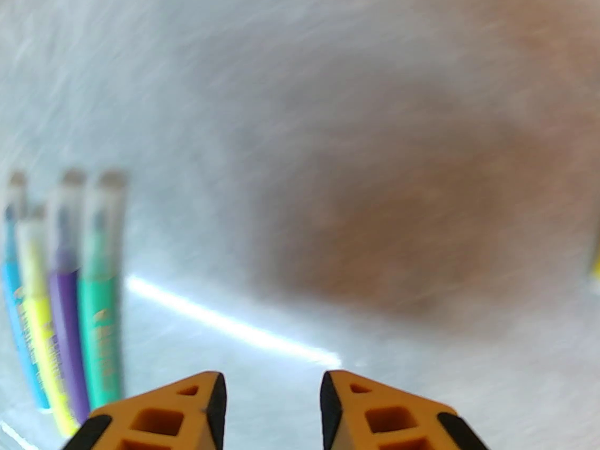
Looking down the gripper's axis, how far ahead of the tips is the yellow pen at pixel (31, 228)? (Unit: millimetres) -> 57 millimetres
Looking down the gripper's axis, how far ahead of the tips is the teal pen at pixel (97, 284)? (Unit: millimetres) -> 40 millimetres
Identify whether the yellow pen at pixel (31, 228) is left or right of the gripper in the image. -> Left
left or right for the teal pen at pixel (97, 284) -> Left
